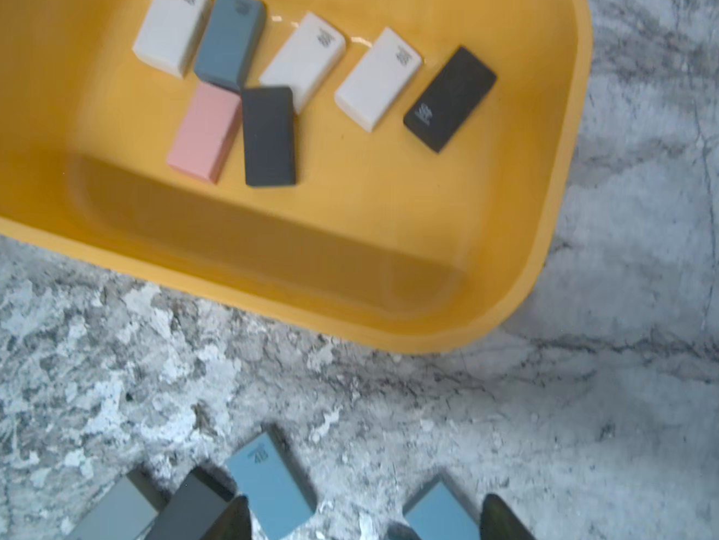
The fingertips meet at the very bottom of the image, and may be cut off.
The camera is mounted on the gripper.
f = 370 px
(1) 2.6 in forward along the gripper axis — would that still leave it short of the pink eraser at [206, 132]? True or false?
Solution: true
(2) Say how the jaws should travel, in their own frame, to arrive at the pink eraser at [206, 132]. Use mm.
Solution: 86 mm left / 80 mm up / 149 mm forward
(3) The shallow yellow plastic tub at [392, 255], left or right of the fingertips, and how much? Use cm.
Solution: 1.2 cm right
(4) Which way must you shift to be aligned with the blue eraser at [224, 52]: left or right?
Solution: left
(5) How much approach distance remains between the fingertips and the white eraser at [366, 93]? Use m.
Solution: approx. 0.157 m
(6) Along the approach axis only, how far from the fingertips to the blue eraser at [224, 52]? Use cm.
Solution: approx. 16.8 cm
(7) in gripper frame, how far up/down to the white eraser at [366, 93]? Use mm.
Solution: 97 mm up
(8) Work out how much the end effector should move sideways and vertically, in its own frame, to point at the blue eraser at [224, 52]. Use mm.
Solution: 77 mm left / 115 mm up
